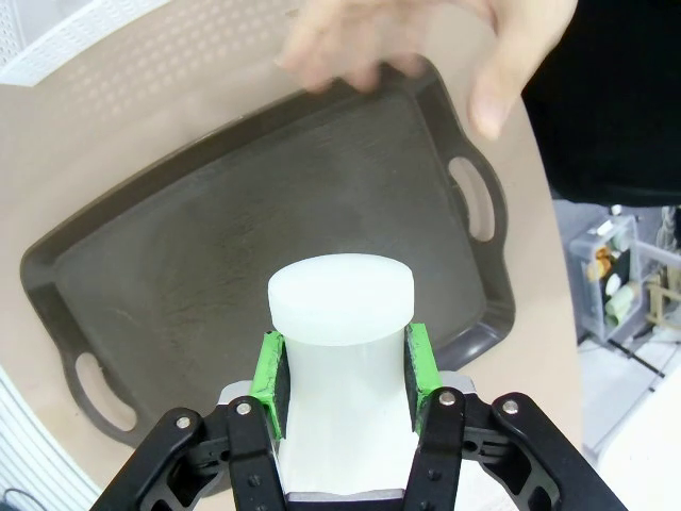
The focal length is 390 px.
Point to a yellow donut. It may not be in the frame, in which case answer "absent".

absent

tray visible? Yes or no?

yes

